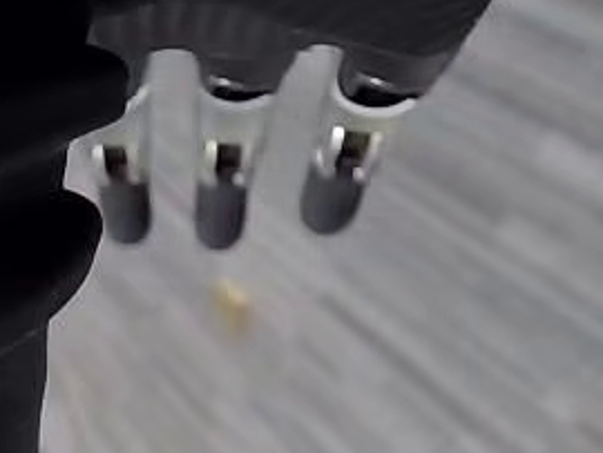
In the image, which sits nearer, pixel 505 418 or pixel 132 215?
pixel 132 215

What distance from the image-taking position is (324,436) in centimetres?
124.3

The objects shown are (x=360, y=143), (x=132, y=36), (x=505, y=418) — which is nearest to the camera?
(x=132, y=36)

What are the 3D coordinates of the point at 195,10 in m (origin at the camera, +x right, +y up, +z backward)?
(-0.013, 0.027, -0.086)

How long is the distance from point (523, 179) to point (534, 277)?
0.403ft

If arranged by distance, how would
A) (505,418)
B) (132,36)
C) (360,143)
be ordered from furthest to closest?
(505,418), (360,143), (132,36)

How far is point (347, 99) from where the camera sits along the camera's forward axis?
0.14 meters

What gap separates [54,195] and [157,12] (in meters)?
0.03

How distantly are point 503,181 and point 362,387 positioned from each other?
0.44 m

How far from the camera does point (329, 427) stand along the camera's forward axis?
123.3cm

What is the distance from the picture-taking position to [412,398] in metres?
1.07

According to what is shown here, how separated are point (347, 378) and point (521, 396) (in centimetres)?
31.8

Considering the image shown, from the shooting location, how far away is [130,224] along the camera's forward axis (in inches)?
6.32

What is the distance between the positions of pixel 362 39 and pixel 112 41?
1.44 inches

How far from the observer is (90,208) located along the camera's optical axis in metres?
0.07

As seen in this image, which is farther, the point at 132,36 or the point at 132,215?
the point at 132,215

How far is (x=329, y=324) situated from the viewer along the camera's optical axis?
1167mm

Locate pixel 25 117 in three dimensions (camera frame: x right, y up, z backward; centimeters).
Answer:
(-2.3, 0.9, -5.6)

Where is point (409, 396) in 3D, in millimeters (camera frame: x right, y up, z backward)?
(169, -270, -1072)

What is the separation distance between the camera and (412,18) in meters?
0.10

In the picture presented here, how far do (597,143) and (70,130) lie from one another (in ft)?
2.71

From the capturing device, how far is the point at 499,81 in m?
0.87
